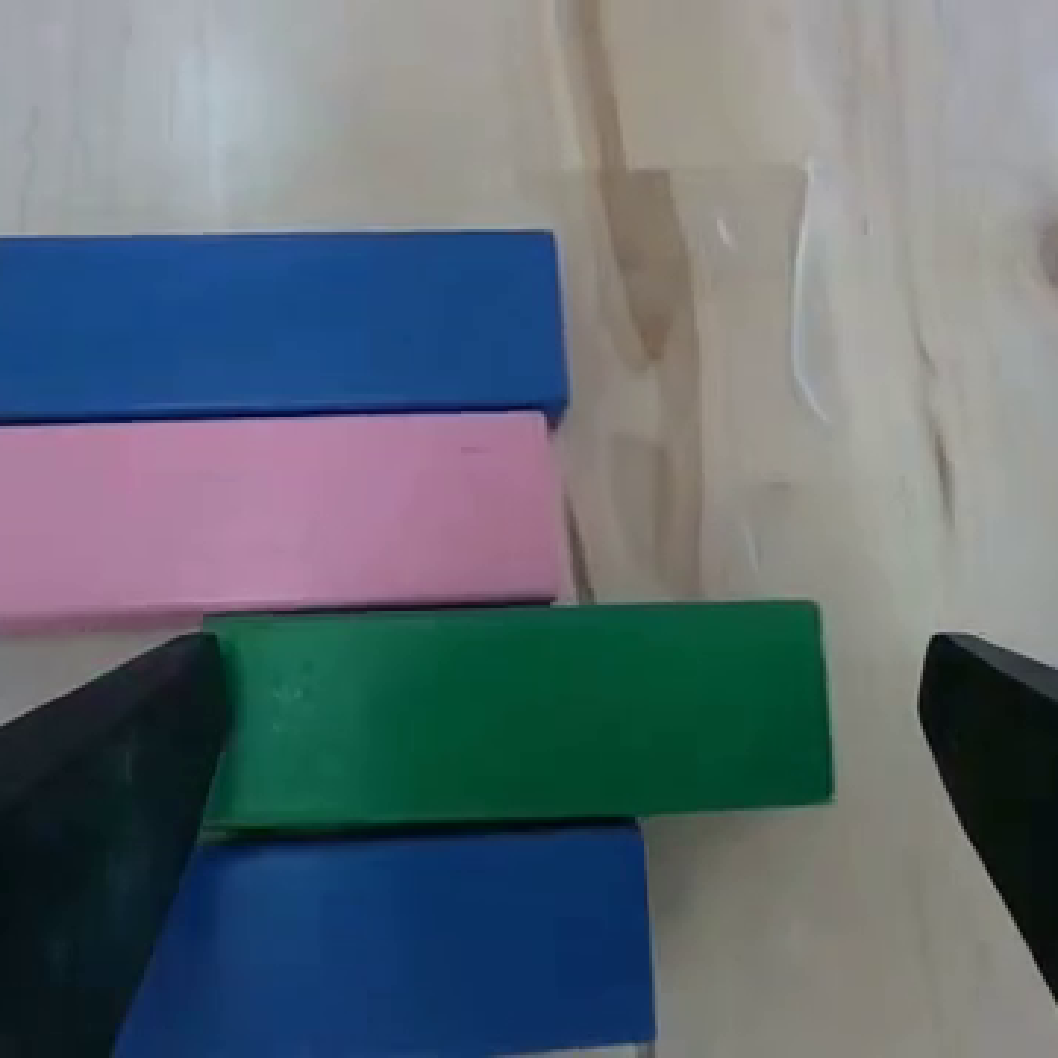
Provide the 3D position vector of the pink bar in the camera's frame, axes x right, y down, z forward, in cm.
-4.5, 0.1, 11.3
